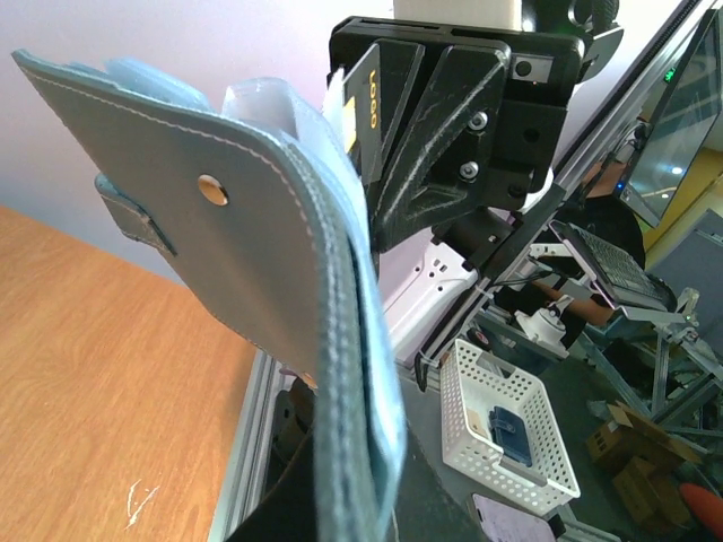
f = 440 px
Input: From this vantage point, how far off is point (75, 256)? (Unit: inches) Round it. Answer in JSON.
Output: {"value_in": 26}
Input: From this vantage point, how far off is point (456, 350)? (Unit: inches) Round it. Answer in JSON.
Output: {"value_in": 35}
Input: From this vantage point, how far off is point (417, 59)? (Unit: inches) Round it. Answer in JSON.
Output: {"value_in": 6}
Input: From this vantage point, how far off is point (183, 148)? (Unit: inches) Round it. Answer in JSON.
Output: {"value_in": 3}
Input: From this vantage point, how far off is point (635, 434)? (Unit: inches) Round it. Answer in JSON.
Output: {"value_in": 103}
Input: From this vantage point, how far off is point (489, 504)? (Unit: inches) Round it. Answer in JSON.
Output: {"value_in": 26}
